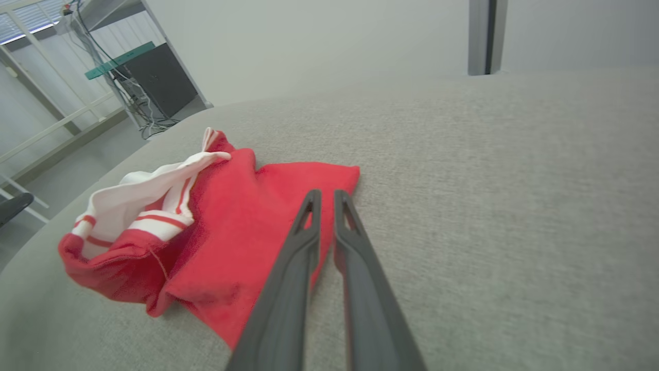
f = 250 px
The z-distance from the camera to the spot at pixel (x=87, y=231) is 13.2 centimetres.
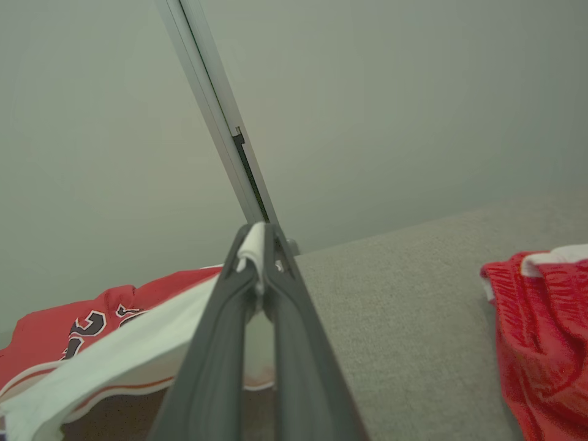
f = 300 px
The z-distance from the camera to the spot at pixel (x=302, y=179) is 61.4 centimetres.
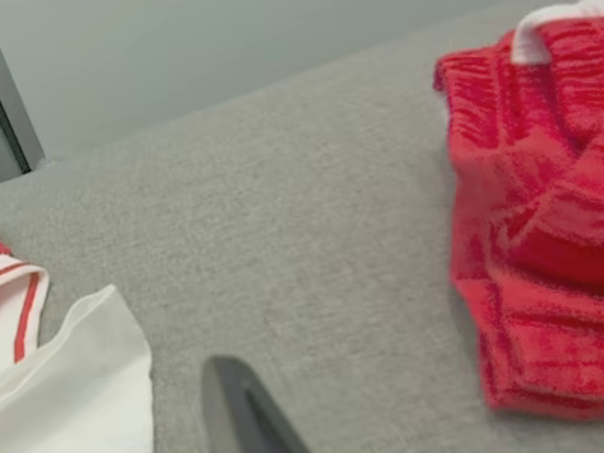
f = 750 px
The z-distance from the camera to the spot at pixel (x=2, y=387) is 18.0 centimetres.
